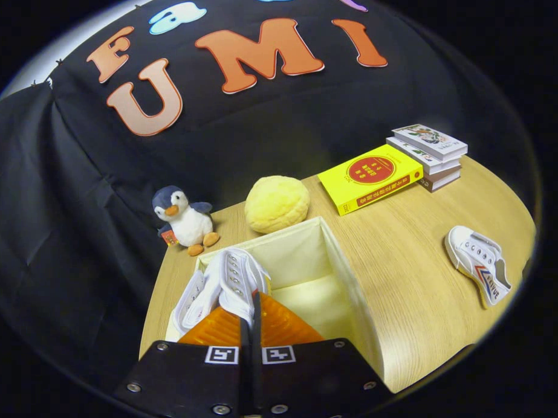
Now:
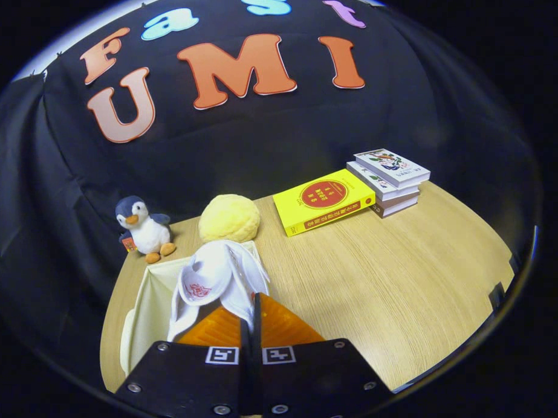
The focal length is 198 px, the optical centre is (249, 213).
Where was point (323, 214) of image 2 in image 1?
[375, 189]
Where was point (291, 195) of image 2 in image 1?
[337, 173]
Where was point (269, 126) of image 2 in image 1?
[303, 106]
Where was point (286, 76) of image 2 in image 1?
[311, 56]
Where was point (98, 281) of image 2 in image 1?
[137, 280]
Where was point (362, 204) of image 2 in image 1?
[411, 178]
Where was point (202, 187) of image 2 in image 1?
[241, 173]
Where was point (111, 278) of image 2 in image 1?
[151, 276]
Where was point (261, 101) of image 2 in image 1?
[291, 82]
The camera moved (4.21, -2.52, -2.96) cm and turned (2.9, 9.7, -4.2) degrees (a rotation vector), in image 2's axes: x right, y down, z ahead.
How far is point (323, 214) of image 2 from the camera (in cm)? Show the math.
Same point in image 1: (375, 189)
Lens distortion: too large to triangulate
Estimated depth ≈ 46.7 cm
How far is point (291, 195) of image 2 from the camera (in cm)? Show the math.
Same point in image 1: (337, 173)
Lens distortion: too large to triangulate
Estimated depth ≈ 58.0 cm
